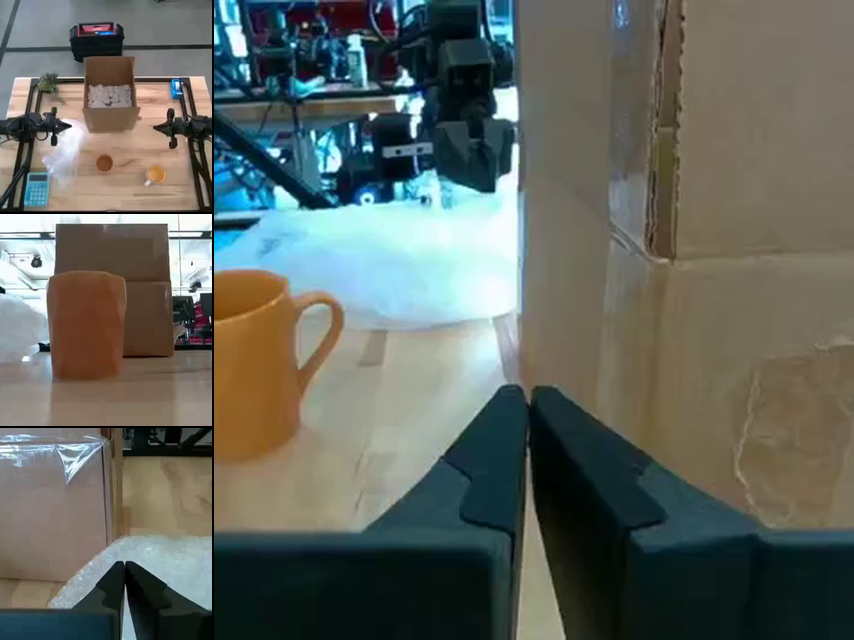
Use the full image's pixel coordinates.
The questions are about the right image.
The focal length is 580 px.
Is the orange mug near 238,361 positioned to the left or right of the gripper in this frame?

Left

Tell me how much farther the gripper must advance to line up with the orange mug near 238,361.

About 191 millimeters

